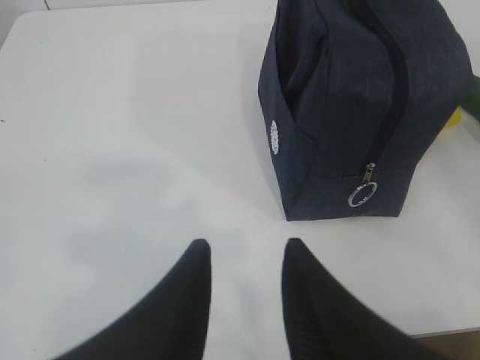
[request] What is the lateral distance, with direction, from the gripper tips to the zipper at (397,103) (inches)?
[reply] 4.4 inches to the right
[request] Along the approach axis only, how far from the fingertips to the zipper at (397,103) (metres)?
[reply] 0.171 metres
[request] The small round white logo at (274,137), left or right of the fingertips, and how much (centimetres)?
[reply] 3.1 centimetres to the right
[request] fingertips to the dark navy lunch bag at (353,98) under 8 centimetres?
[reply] Nope
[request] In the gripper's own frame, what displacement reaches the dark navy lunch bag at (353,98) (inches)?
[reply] 3.1 inches to the right, 0.9 inches up, 6.6 inches forward
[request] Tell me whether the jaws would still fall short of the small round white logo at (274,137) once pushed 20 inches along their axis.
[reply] Nope
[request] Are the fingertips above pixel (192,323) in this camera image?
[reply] Yep
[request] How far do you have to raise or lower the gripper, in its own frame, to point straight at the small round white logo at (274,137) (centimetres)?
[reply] 3.4 centimetres down
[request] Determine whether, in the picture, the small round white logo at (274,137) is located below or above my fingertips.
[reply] Above
